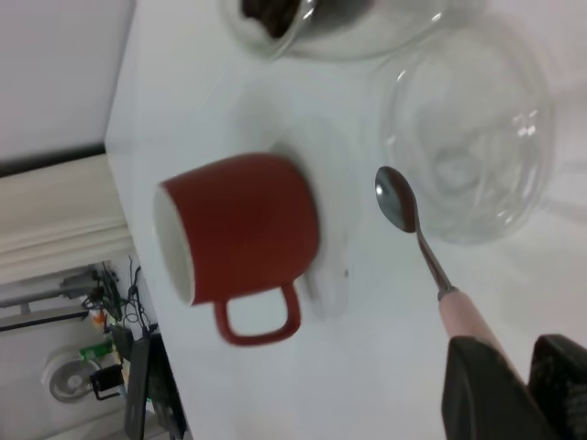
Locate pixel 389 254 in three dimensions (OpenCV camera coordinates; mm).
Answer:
(54, 16, 297)

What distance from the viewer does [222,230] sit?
321 mm

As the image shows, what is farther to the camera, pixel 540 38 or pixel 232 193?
pixel 232 193

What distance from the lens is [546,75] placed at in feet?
0.633

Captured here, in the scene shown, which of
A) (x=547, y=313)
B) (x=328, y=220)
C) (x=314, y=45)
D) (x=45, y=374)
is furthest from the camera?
(x=45, y=374)

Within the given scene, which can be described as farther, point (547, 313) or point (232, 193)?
point (232, 193)

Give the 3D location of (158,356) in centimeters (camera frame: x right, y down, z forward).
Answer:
(-31.3, 31.4, 134.2)

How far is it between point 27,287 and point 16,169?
1224 mm

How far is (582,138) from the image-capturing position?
0.612ft

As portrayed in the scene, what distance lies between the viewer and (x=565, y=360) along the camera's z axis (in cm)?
11.1

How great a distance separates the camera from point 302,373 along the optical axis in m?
0.443

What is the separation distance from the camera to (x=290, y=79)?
0.346m

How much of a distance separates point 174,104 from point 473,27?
396 mm

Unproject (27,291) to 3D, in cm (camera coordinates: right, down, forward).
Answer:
(-93.5, 23.5, 201.2)

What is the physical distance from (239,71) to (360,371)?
0.747 ft

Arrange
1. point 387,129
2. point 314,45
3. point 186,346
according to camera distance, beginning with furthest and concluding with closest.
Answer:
point 186,346 → point 314,45 → point 387,129

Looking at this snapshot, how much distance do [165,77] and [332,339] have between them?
0.333 meters

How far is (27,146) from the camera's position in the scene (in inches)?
34.11

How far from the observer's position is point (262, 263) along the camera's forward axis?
1.106 feet

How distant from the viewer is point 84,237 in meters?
0.929

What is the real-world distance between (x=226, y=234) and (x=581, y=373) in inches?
9.25

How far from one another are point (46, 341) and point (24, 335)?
0.331 feet

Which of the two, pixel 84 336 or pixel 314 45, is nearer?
pixel 314 45
